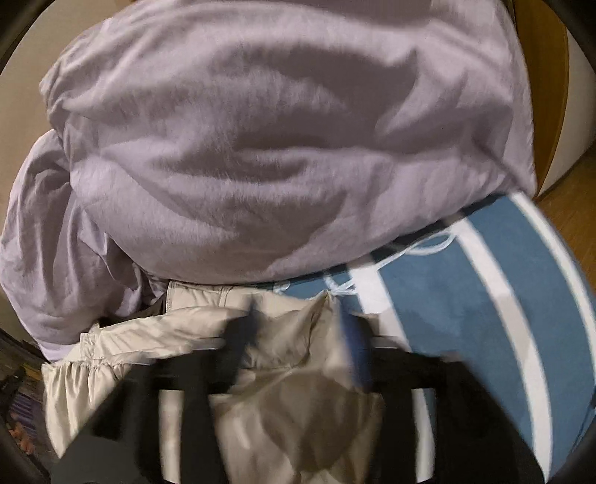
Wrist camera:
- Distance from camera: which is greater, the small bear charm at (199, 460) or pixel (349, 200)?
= not in this picture
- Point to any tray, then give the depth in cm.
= can't see any tray
